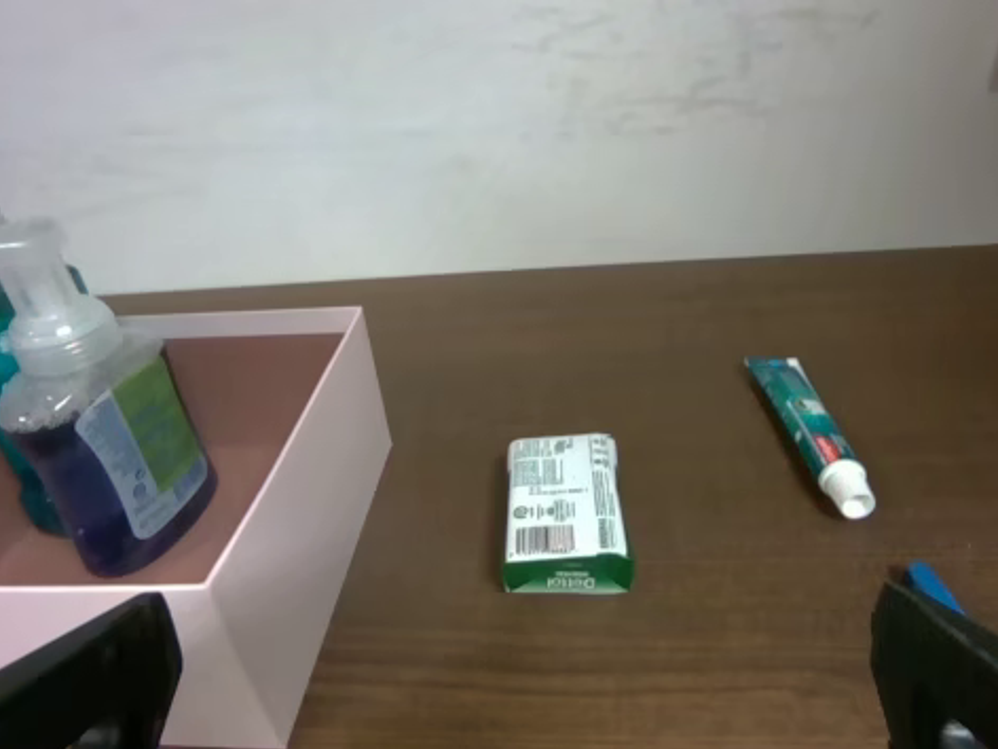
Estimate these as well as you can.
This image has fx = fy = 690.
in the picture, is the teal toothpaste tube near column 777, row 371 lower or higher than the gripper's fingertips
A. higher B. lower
A
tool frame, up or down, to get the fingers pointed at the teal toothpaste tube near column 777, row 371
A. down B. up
A
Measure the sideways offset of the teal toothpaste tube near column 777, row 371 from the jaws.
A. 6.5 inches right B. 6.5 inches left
A
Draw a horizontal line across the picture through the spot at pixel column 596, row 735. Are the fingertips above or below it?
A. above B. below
A
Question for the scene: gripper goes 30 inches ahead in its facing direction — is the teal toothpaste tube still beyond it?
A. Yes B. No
B
